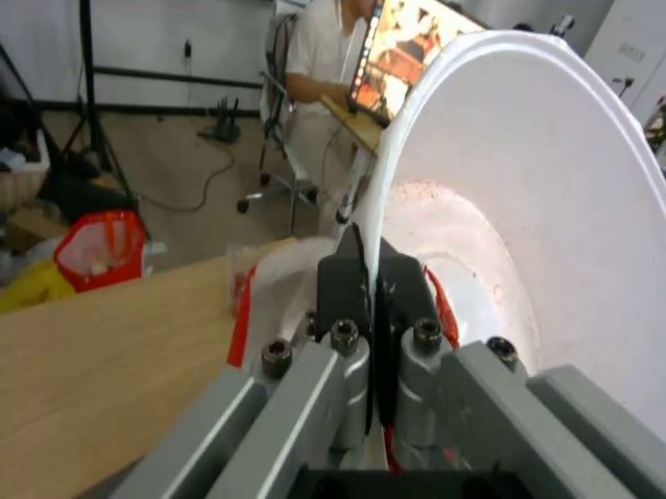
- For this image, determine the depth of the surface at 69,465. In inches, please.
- 15.0 inches
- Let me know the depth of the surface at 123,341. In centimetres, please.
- 50.1 centimetres
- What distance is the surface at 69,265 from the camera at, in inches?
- 45.2 inches
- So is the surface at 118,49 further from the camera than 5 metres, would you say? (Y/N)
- N
